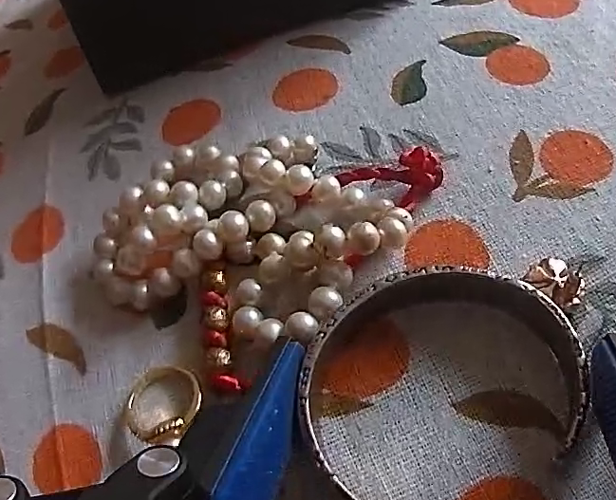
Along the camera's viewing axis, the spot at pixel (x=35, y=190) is 18.3 centimeters out.
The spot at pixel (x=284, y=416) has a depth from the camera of 10.9 centimeters.
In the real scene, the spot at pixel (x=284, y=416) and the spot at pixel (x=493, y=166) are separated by 9.0 centimeters, point to point.
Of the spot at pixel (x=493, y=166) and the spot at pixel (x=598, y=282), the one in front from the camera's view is the spot at pixel (x=598, y=282).
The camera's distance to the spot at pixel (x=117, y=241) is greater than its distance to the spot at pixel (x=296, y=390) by 3.6 centimeters.
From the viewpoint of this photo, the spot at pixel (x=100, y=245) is 15.4 centimeters away.
